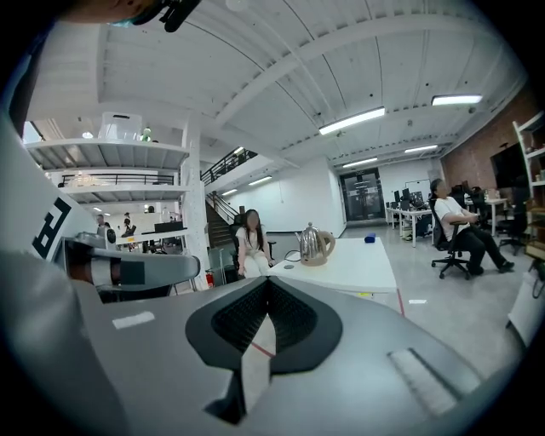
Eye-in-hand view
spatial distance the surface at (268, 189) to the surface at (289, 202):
4 feet.
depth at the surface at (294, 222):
15 feet.
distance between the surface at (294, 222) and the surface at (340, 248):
13 feet.
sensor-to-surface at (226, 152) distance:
17 feet.
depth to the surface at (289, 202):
16 feet.
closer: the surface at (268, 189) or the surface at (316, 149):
The surface at (316, 149).
